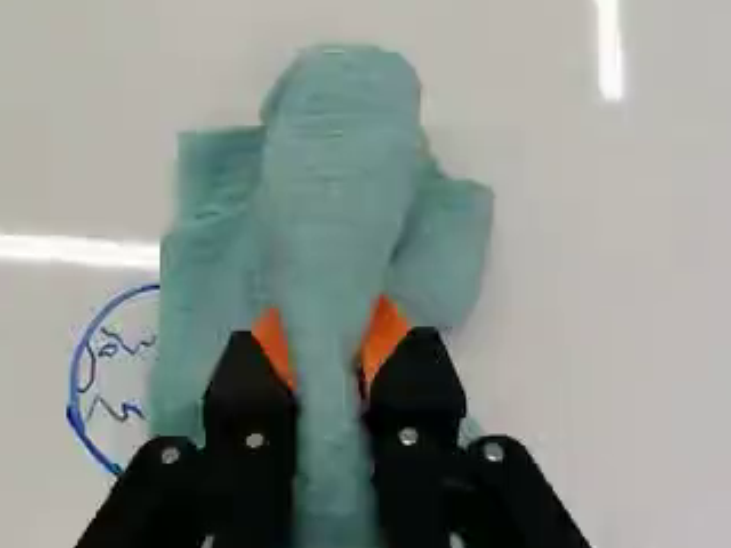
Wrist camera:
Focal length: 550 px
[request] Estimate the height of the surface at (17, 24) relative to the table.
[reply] It's 0.000 m up.
